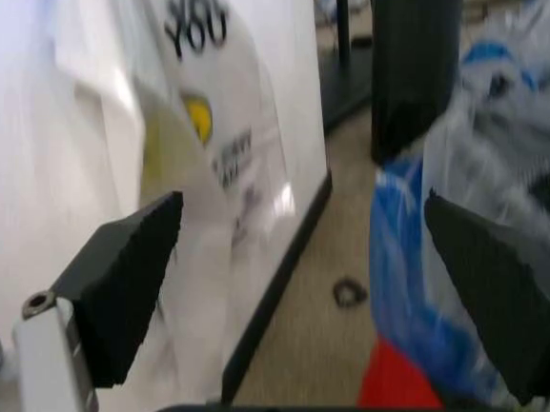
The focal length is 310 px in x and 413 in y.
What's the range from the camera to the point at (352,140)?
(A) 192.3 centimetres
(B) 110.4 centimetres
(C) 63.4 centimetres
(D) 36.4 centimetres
B
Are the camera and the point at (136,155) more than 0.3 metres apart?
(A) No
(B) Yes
A
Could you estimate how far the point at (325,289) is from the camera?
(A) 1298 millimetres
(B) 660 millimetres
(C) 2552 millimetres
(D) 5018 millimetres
B
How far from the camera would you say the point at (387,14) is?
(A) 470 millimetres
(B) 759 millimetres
B
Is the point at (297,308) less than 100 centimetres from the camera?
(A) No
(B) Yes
B
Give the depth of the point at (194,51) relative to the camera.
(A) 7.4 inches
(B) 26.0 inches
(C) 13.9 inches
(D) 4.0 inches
C
